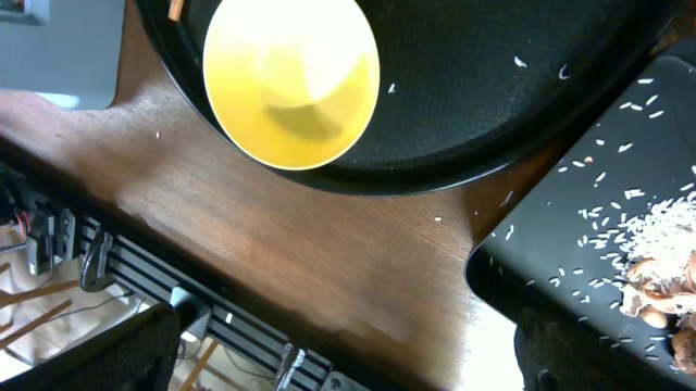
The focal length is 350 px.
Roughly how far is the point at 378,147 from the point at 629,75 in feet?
0.511

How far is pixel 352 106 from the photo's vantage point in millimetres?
255

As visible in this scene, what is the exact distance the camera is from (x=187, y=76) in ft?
0.922

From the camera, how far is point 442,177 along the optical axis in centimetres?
24.7

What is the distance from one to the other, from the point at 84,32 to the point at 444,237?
324 mm

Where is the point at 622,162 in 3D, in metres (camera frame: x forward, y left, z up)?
(0.222, -0.177, 0.020)

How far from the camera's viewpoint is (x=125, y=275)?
1.213 ft

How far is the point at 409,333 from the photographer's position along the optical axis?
1.019 feet

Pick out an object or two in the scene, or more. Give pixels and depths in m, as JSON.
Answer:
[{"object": "black tray", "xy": [544, 270], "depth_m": 0.258}]

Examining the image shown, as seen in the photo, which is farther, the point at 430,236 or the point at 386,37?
the point at 430,236

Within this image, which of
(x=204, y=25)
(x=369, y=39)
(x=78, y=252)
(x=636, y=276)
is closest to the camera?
(x=369, y=39)

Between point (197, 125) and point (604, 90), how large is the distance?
30.1 cm

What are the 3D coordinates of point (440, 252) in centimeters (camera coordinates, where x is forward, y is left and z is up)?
(27.8, -7.6, -4.6)

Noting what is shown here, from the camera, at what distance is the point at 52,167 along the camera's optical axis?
380 millimetres

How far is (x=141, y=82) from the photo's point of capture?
313 mm

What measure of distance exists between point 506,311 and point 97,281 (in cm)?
39.7

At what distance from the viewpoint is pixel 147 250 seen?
0.353 metres

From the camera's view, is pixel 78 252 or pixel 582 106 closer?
pixel 582 106
